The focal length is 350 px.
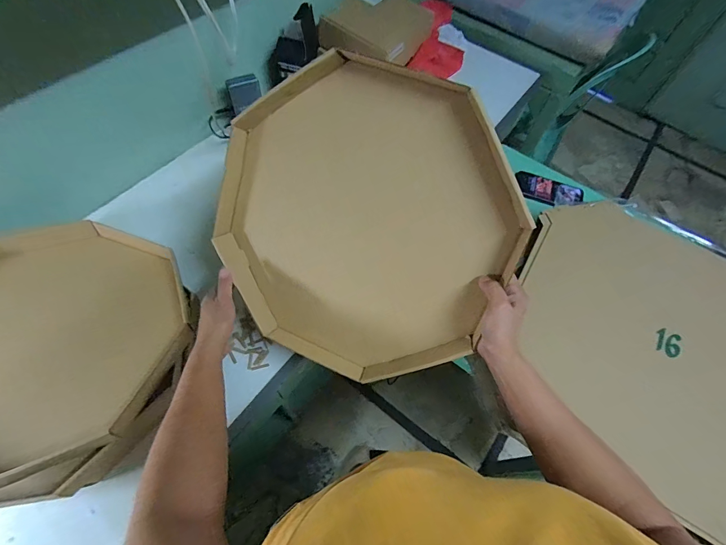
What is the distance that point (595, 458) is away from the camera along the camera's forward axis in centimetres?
36.2

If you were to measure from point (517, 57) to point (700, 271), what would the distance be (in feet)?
2.992

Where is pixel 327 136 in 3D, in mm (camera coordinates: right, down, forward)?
(-50, -191, 499)

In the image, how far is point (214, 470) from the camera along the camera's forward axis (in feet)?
1.129

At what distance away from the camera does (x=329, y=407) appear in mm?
1262

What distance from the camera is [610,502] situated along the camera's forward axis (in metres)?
0.344

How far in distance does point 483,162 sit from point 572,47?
41.53 inches

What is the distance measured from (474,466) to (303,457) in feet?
1.877

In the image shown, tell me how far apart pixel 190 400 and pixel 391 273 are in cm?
31.0

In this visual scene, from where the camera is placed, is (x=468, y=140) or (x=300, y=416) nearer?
(x=468, y=140)

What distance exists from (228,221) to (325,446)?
957mm

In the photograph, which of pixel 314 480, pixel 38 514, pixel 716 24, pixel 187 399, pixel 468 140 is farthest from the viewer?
pixel 716 24

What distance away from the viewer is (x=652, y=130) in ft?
6.709

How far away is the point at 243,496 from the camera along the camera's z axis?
3.506ft

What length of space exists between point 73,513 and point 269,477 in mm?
691

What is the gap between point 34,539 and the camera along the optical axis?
50.6cm

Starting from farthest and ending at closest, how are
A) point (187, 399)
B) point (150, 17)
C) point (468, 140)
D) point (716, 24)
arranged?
point (716, 24) → point (150, 17) → point (468, 140) → point (187, 399)

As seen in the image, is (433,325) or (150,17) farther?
(150,17)

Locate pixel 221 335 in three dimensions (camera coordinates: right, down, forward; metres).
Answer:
(-0.186, 0.083, 0.468)

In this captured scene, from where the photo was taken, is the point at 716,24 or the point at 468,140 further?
the point at 716,24

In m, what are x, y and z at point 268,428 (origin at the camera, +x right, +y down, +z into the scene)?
(-0.312, 0.515, 1.174)

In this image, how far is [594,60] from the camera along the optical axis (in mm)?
1158

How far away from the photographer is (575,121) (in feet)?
6.783
